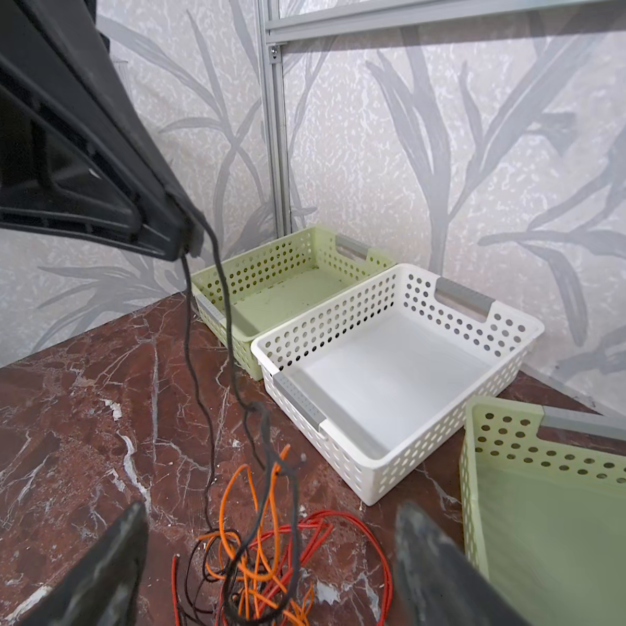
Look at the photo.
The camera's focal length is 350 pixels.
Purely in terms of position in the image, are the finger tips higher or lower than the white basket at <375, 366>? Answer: In the image, the finger tips appear lower than the white basket at <375, 366>.
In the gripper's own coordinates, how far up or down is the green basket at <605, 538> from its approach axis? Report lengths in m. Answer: The TCP, moving up or down in the end effector's frame to center on the green basket at <605, 538>, needs to go 0.217 metres down.
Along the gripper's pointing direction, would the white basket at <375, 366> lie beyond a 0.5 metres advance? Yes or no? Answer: No
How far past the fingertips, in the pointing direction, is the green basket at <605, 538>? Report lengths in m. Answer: 0.130 metres from the fingertips.
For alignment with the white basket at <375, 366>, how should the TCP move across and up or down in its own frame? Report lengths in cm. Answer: To line the gripper up with the white basket at <375, 366> in its own frame, it should move 15.8 centimetres to the right and 19.8 centimetres down.
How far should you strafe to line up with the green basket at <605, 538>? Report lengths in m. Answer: About 0.302 metres to the right.
